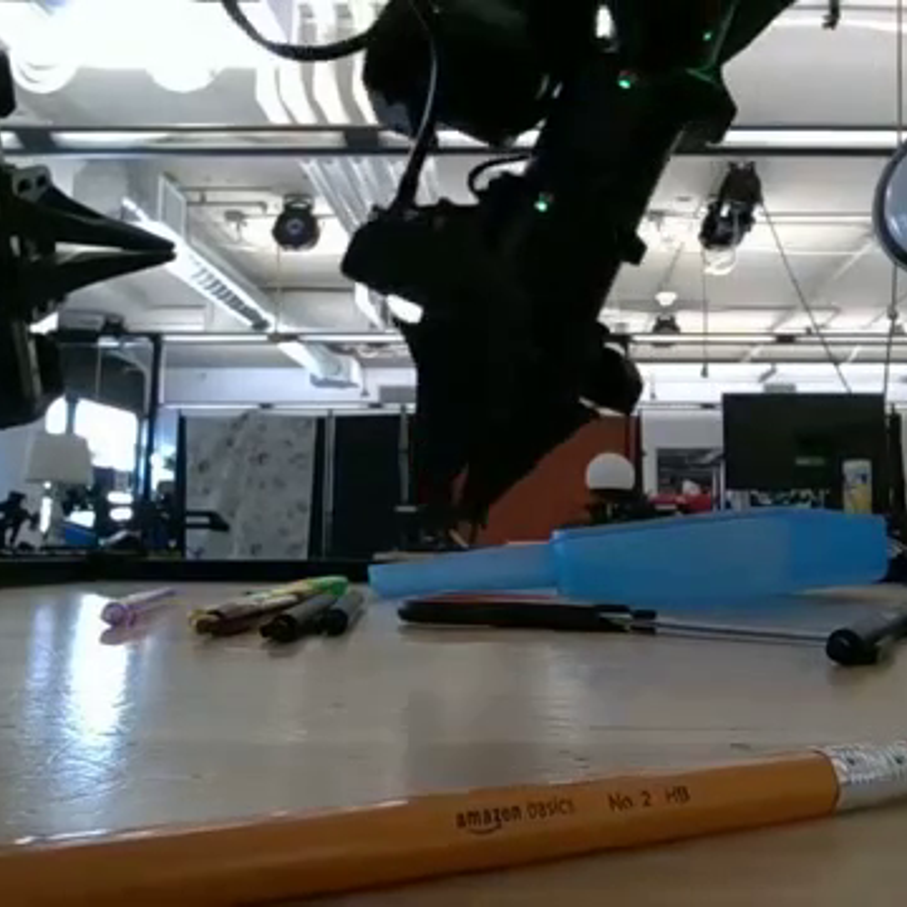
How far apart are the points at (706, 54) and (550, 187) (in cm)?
10.9
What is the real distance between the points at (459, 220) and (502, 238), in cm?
2.5
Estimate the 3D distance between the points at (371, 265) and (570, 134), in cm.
10.9
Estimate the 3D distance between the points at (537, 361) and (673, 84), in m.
0.135
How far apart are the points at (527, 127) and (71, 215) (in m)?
0.250
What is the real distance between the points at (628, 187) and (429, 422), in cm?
12.9
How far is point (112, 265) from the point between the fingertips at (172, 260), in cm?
3.0
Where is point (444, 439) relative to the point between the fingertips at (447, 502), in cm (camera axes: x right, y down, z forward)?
0.3, -2.8, -3.2
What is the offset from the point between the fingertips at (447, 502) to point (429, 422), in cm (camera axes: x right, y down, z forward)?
-0.4, -3.5, -2.9
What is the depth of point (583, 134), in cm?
33.9
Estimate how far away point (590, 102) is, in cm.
33.9
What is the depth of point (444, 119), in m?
0.362
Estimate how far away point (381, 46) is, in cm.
34.5
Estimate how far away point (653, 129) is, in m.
0.344
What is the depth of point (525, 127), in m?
0.367
